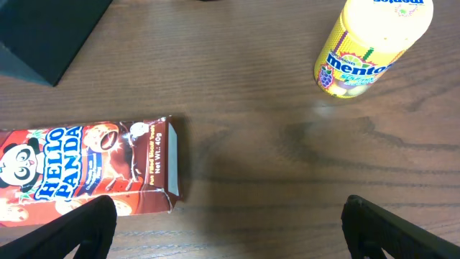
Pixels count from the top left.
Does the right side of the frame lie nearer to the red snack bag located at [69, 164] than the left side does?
no
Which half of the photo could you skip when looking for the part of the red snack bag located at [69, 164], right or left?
right
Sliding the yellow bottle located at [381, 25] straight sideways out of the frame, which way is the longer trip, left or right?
left
